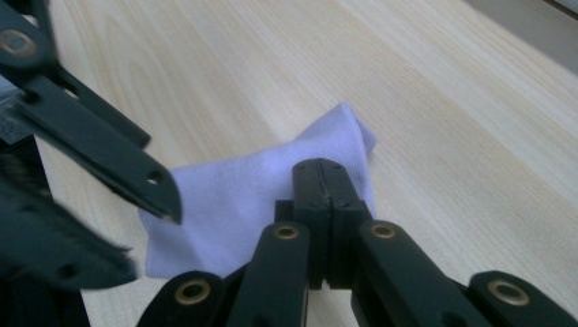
Q: Tell me which of the surface at [404, 142] and the cloth located at [232, 205] sits nearer to the lens.
A: the cloth located at [232, 205]
Q: Quick one: the surface at [171, 67] nearer the lens than the surface at [532, 164]?
A: no
Q: From this vantage point, how far off is the surface at [221, 254] (cm)?
A: 10.7 cm
Q: Is the surface at [278, 41] more remote from the camera than the surface at [224, 221]?
A: yes
Q: 7 cm: is the surface at [544, 259] farther than that from the camera?
A: yes
Q: Please compute the straight-line distance between the cloth located at [232, 205] and the surface at [404, 142]. I need it in cm.
A: 8.5 cm
